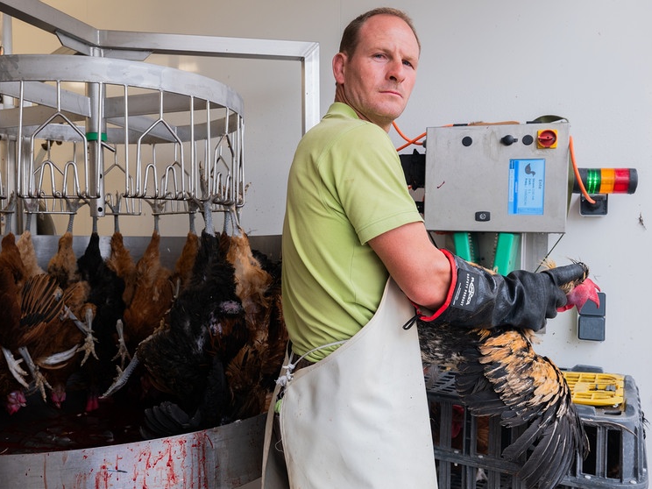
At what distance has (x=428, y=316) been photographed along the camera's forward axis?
3.53 feet

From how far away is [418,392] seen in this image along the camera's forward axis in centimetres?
112

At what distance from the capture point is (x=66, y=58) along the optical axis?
1.15 metres

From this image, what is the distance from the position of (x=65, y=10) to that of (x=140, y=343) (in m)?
2.42

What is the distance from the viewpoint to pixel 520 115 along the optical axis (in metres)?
2.16

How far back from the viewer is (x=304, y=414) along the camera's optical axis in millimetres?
1096

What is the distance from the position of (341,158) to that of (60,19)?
41.1 inches

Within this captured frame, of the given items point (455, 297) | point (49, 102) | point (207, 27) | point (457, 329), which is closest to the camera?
point (455, 297)

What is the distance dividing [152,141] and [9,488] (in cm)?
144

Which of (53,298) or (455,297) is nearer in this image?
(455,297)

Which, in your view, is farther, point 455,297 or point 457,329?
point 457,329

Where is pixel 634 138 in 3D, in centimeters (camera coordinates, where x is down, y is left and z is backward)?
(-37, -108, -200)

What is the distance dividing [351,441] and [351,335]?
0.64ft

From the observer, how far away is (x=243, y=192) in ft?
5.25

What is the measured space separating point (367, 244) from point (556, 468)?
620mm

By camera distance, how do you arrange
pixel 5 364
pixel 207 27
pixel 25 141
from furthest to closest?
pixel 207 27 > pixel 25 141 > pixel 5 364

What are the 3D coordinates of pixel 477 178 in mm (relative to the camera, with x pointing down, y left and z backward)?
(-212, -482, -1801)

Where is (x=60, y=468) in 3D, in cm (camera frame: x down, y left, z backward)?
(46, 55, -111)

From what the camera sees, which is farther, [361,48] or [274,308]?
[274,308]

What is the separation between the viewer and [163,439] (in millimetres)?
1205

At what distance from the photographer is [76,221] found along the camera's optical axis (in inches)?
124

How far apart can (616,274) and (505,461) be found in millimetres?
1025

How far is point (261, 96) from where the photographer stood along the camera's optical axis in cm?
264
